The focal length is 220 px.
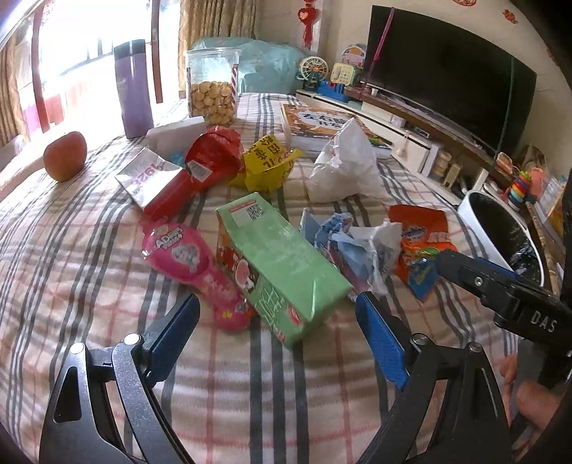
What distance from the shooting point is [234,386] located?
10.4 centimetres

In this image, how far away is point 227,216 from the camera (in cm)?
12.6

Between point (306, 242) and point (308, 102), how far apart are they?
178.4 centimetres

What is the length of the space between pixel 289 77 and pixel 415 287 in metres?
1.86

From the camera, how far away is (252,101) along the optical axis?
48.2cm

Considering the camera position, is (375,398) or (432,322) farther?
(432,322)

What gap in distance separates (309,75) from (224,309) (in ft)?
6.31

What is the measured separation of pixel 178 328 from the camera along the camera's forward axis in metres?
0.09

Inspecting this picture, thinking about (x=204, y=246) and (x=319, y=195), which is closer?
(x=204, y=246)

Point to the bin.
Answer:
[476, 214]

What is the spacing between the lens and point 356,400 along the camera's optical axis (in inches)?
3.86

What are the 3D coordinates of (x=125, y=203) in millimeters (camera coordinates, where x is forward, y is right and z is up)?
(189, -155, 32)

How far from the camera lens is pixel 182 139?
0.794ft

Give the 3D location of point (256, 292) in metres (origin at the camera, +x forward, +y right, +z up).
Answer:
(0.119, -0.011, -0.032)

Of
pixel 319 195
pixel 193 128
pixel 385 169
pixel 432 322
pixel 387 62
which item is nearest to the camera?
pixel 432 322

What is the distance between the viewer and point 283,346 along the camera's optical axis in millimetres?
123

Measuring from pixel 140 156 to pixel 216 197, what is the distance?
95mm

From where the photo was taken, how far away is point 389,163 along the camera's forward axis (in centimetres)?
28.3
